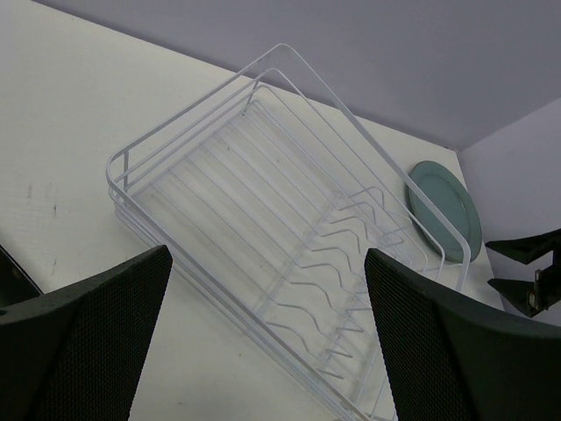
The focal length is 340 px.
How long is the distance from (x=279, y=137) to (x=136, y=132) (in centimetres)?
21.4

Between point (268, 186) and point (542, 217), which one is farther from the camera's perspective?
point (542, 217)

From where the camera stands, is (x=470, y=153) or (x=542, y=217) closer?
(x=542, y=217)

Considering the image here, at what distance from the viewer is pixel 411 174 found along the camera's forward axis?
0.676 meters

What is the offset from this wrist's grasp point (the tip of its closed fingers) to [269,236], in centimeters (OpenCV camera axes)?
(-0.7, 1.4, 31.0)

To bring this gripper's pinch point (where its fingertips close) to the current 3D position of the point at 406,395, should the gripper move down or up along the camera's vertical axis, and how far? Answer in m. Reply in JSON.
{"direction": "down", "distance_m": 0.037}

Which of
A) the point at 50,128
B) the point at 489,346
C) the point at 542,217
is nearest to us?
the point at 489,346

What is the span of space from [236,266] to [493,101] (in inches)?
24.41

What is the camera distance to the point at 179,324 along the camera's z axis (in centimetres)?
36.1

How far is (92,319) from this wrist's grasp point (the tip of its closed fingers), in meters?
0.074

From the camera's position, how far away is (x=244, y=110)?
0.519 metres

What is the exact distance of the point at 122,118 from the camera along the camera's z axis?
0.410m

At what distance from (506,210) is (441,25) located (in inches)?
18.11

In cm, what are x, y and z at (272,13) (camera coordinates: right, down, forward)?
(-0.9, -26.7, 45.7)

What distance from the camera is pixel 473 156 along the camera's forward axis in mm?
835

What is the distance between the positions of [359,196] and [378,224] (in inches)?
2.24

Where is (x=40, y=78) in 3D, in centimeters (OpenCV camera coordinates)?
(-26.5, -14.9, 37.8)

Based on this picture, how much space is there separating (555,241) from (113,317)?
632 millimetres

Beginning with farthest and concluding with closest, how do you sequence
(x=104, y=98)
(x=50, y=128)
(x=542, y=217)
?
(x=542, y=217)
(x=104, y=98)
(x=50, y=128)

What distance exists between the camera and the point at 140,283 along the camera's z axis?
12.1 centimetres

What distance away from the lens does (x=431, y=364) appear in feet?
0.281

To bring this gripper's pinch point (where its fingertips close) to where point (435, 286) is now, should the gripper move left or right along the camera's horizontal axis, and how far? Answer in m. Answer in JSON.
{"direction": "right", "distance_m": 0.053}

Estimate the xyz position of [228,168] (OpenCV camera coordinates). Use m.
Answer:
(-0.069, -0.059, 0.465)

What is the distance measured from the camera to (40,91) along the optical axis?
0.373 meters

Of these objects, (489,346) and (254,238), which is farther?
(254,238)

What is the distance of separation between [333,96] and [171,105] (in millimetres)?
218

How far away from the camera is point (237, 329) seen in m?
0.392
